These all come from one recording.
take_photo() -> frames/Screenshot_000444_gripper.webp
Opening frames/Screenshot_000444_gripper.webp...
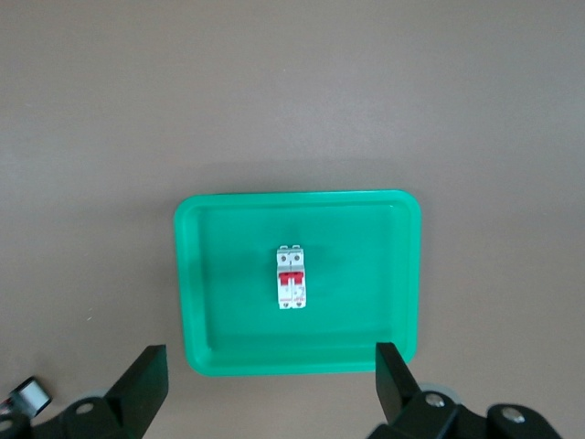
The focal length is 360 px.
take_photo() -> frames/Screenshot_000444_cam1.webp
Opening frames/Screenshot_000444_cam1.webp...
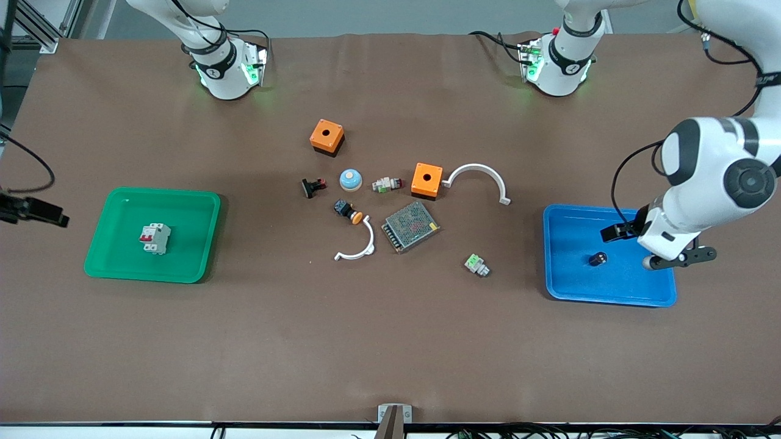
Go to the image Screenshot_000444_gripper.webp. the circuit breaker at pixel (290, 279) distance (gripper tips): 28 centimeters
